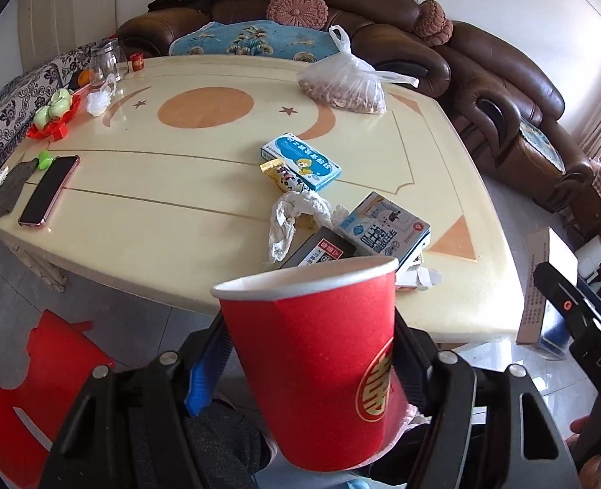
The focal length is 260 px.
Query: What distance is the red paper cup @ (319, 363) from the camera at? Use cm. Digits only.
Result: 7.2
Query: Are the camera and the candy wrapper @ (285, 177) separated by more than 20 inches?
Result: no
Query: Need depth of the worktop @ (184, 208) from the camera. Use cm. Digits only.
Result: 31.5
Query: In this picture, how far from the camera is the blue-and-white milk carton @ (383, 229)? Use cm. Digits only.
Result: 26.3
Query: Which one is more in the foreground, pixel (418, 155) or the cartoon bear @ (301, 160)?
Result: cartoon bear @ (301, 160)
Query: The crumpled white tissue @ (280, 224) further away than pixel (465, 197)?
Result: no
